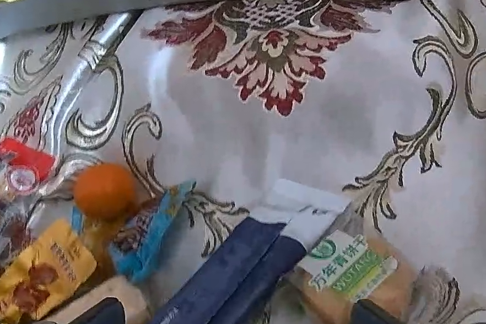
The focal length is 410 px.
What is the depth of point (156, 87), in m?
0.25
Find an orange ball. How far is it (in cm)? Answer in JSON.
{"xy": [105, 185], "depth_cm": 23.9}
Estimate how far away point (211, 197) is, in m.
0.24
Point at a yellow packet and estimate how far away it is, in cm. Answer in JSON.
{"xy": [47, 273], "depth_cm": 22.3}
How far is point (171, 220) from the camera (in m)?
0.23
